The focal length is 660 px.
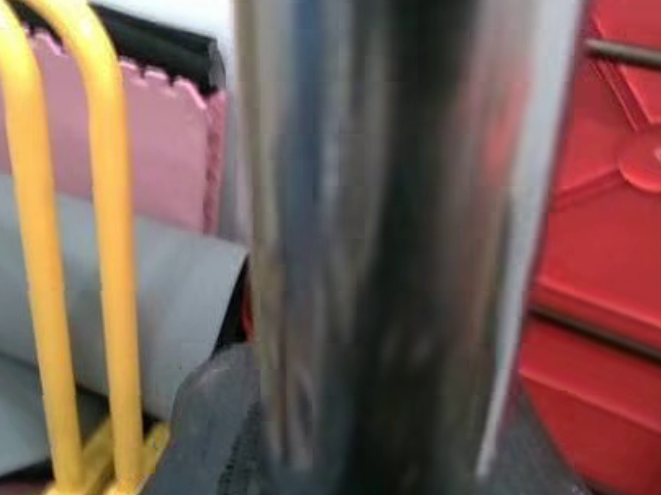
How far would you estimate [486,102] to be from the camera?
52 millimetres

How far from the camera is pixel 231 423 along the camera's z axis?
7.1 cm

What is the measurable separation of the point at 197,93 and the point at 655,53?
53.7 cm

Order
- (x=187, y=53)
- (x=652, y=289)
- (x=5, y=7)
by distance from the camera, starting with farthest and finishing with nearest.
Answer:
1. (x=187, y=53)
2. (x=652, y=289)
3. (x=5, y=7)

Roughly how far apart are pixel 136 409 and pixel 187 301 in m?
0.157

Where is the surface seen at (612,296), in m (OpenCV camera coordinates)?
(0.299, 0.053, 0.744)

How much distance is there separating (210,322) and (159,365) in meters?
0.087

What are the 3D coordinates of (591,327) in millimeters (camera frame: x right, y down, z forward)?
(286, 89, 766)

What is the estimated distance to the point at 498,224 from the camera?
0.183ft

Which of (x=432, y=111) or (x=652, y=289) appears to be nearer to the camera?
(x=432, y=111)

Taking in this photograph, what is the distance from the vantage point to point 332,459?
0.206ft

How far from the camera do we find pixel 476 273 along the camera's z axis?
57 mm

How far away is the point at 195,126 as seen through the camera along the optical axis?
89.2 cm

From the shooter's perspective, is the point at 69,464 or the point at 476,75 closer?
the point at 476,75

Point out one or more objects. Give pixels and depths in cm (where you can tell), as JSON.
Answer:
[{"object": "pink foam mat", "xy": [154, 134]}, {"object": "shiny pole", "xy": [391, 200], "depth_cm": 5.3}]

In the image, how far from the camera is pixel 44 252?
68.8 cm

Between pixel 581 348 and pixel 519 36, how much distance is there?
0.794 meters

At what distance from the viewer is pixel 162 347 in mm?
823
